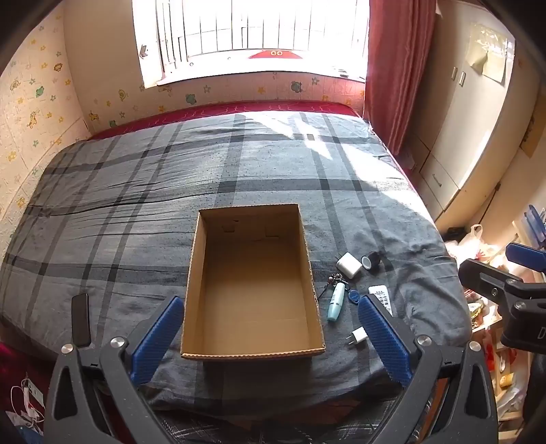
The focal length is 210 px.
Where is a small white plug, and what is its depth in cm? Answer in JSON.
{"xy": [358, 335], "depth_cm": 36.3}
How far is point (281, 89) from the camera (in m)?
1.13
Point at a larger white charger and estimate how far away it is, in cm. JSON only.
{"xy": [349, 265], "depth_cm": 46.2}
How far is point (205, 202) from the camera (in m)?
0.61
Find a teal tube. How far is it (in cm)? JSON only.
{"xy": [336, 302], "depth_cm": 41.1}
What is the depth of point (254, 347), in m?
0.38
